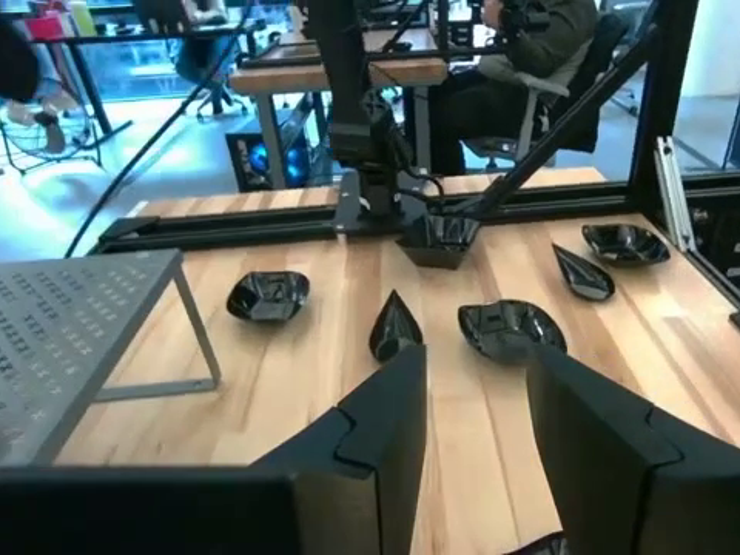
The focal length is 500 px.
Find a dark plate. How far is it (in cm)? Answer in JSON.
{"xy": [625, 244], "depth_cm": 58.7}
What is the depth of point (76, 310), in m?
0.32
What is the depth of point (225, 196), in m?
0.82
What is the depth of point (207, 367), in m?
0.47
